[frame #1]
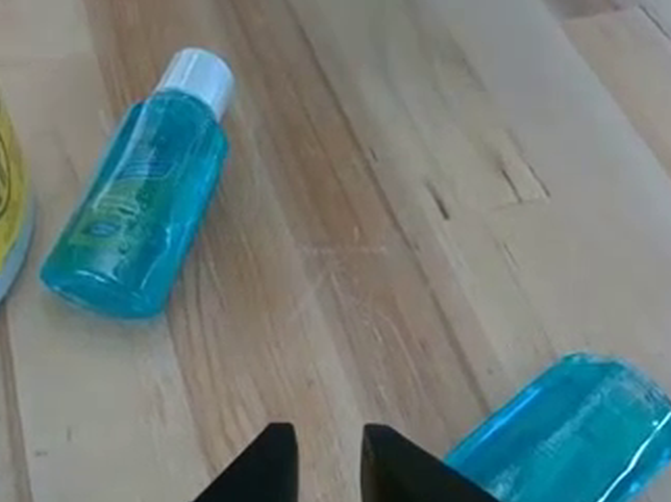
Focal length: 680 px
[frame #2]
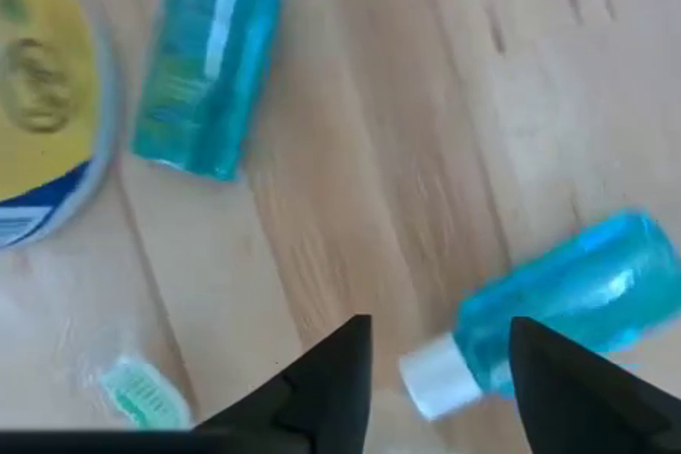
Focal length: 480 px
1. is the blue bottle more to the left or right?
right
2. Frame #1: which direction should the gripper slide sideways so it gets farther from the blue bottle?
right
